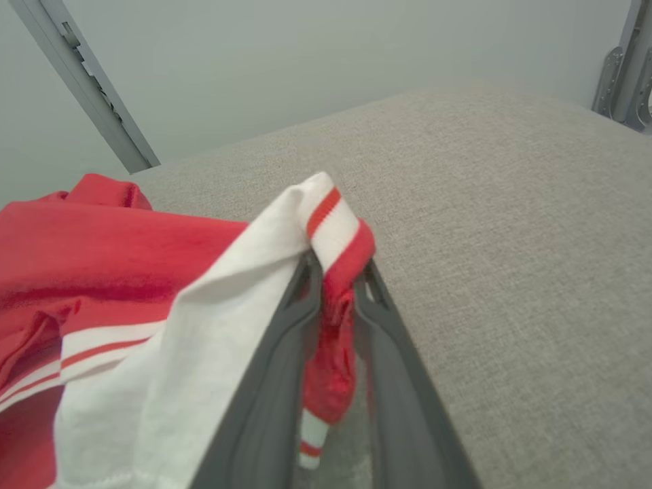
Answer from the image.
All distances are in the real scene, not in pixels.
How far is the point at (523, 32) from the point at (546, 305)?
The point at (523, 32) and the point at (546, 305) sit about 67.9 cm from each other.
From the camera's point of view, which is nearer: the point at (217, 68) or the point at (546, 305)?
Weighing the point at (217, 68) against the point at (546, 305) for camera distance, the nearer is the point at (546, 305).
Where along the depth axis is the point at (269, 77), counting from the camera?
In camera coordinates, the point at (269, 77) has a depth of 58.4 cm.
